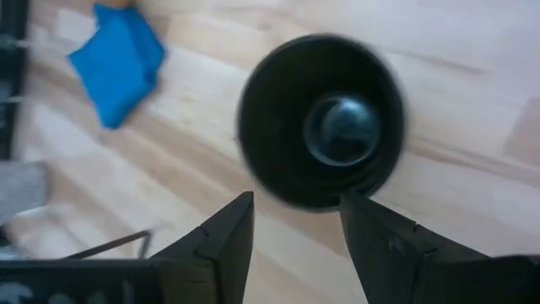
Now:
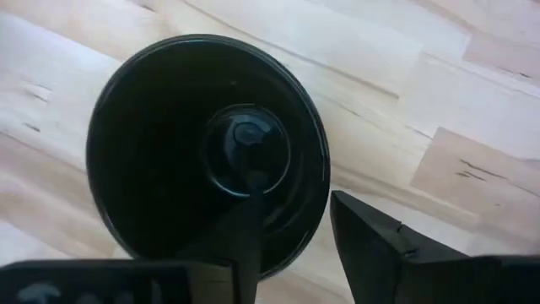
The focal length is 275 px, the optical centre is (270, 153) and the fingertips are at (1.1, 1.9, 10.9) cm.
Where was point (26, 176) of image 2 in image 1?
[181, 157]
